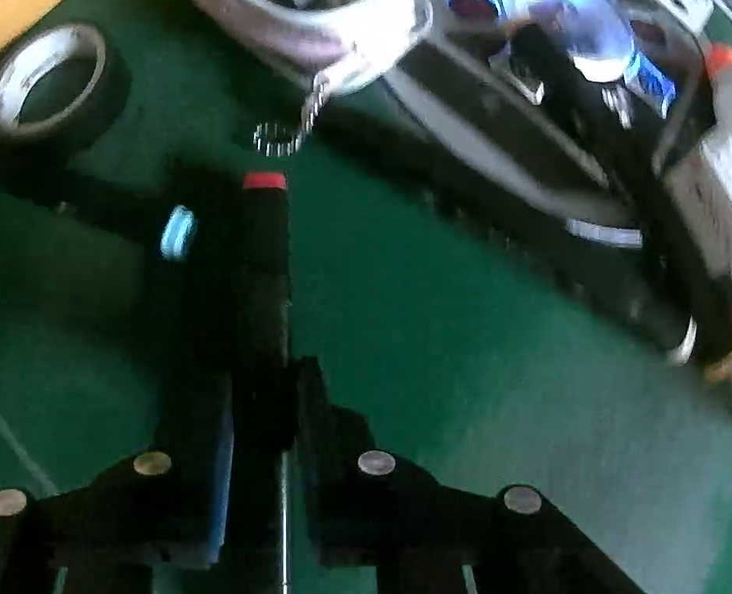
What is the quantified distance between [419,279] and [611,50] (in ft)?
0.444

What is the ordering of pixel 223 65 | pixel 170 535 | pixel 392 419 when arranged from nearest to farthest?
pixel 170 535 < pixel 392 419 < pixel 223 65

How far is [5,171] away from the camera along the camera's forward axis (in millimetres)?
128

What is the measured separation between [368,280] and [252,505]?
0.070 m

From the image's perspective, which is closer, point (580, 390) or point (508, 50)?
point (580, 390)

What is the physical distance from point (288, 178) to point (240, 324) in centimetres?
5.2

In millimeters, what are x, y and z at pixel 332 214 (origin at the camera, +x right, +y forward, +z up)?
(-10, 142, 25)

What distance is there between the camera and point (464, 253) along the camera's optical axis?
143 mm

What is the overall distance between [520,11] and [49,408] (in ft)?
0.753

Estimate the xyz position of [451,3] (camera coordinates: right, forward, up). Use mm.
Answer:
(40, 165, 115)

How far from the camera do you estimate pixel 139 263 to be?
0.443 ft

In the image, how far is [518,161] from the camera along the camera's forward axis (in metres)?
0.150

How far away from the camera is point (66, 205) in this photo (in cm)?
13.0

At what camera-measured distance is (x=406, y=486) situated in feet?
0.262

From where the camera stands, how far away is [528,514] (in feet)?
0.241

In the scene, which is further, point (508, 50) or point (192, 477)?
point (508, 50)

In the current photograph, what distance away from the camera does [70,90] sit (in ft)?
0.481

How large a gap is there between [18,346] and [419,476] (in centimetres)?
13.0

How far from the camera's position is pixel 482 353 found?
137mm

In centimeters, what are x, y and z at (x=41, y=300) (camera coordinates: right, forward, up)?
(-10.4, 13.0, -0.4)

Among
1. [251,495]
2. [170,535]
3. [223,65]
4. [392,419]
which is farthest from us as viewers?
[223,65]

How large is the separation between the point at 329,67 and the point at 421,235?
57 mm
